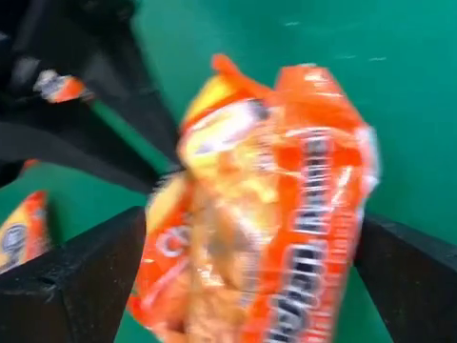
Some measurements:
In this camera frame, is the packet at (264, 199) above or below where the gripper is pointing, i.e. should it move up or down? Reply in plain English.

For the fingers to point right at the packet at (264, 199), the wrist-cam view says move up.

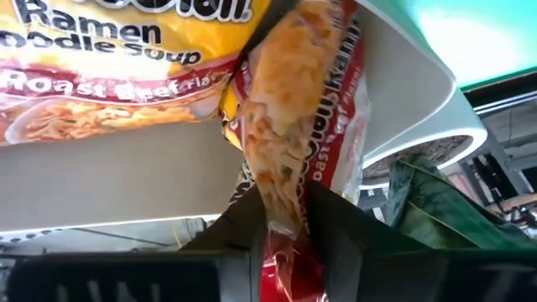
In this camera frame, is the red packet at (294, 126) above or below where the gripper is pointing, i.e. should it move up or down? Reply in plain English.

For the fingers to point right at the red packet at (294, 126), the wrist-cam view says move up.

